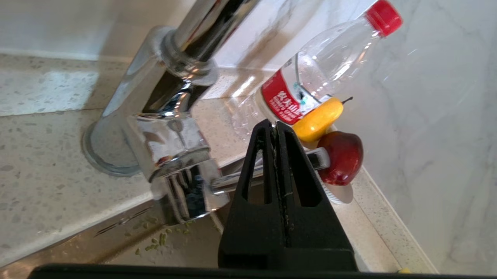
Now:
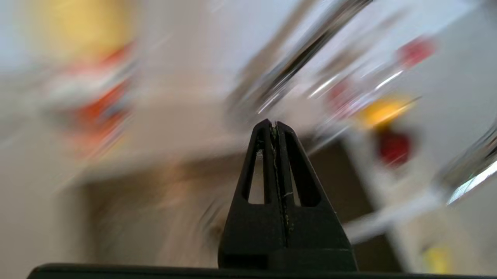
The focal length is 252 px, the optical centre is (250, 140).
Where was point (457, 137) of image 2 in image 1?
[399, 136]
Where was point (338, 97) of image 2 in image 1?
[281, 94]
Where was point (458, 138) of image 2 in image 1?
[400, 137]
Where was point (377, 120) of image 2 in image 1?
[316, 127]
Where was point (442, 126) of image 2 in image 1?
[381, 125]
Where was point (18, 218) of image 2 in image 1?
out of view
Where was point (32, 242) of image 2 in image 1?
out of view
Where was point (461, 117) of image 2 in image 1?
[399, 113]
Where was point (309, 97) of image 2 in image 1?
[229, 103]
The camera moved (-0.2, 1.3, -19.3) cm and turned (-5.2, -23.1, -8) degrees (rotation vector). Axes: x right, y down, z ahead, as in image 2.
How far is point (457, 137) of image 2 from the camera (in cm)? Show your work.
Match in image 1: (399, 136)
Lens distortion: small
Without the rotation = (399, 136) rotated by (5.2, 23.1, 8) degrees = (594, 145)
Disparity in x = 594 - 457 = 137 px
Pixels from centre = 594 - 250 = 344 px
Depth = (focal length * move right - pixels from centre * move ahead) / disparity = (252 * (-0.2) - 344 * (-19.3)) / 137 = (-50.4 - (-6639.2)) / 137 = 6588.8 / 137 = 48.1 cm
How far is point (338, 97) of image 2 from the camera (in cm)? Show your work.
Match in image 1: (281, 94)
Lens distortion: small
Without the rotation = (281, 94) rotated by (5.2, 23.1, 8) degrees = (408, 74)
Disparity in x = 408 - 338 = 70 px
Pixels from centre = 408 - 250 = 158 px
Depth = (focal length * move right - pixels from centre * move ahead) / disparity = (252 * (-0.2) - 158 * (-19.3)) / 70 = (-50.4 - (-3049.4)) / 70 = 2999 / 70 = 42.8 cm
